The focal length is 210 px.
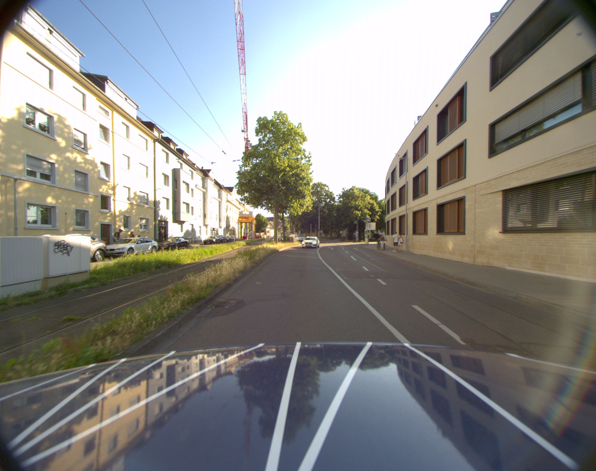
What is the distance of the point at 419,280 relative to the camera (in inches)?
394

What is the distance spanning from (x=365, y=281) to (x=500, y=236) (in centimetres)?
606

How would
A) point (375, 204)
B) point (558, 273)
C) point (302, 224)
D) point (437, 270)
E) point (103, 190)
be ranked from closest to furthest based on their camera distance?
point (558, 273), point (437, 270), point (103, 190), point (302, 224), point (375, 204)

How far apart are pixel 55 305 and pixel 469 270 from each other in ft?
51.4

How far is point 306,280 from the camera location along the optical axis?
903 cm

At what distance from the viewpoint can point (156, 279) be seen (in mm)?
8424

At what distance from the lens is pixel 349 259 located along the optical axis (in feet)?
59.0

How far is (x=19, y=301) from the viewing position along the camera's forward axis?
4.83 metres

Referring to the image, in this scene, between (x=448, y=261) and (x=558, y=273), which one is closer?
(x=558, y=273)

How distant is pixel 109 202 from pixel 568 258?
28859mm

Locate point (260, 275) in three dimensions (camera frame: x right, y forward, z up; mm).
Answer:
(-1662, 8909, -1582)

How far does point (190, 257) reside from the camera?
1270 centimetres

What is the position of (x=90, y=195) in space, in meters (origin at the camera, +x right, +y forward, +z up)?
(-16.74, 16.78, 3.41)

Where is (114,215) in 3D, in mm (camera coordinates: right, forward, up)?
(-17154, 19421, 2097)

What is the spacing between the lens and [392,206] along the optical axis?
26787 millimetres

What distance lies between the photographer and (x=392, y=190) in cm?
2670

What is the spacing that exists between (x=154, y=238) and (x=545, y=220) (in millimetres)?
32209

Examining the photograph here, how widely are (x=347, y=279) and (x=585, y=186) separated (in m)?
7.75

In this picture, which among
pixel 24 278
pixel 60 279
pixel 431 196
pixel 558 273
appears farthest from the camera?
pixel 431 196

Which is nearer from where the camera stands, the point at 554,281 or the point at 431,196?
the point at 554,281

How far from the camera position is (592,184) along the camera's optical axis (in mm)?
5810

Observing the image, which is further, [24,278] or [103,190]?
[103,190]

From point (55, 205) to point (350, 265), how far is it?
20.5 meters
